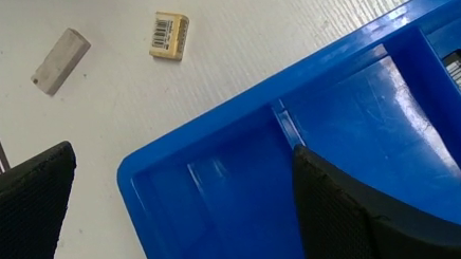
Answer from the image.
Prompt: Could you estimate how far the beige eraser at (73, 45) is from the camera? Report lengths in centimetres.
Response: Maybe 32.7 cm.

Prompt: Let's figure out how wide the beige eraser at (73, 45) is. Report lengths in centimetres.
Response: It's about 2.4 cm across.

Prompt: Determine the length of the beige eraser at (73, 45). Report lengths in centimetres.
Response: It's 5.5 cm long.

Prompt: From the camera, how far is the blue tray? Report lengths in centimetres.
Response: Roughly 26.0 cm.

